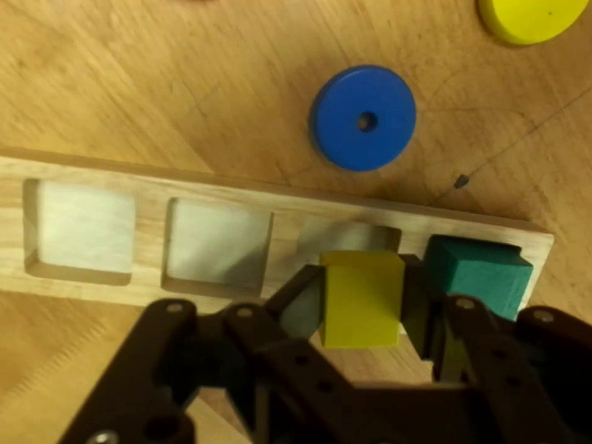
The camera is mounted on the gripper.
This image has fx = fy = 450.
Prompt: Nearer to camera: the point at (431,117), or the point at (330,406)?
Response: point at (330,406)

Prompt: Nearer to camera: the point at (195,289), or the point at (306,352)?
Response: point at (306,352)

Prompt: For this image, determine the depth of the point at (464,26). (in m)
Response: 0.166

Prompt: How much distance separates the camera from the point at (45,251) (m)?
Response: 0.173

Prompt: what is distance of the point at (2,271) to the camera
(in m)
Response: 0.164

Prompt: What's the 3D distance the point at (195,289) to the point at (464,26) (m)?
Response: 0.141

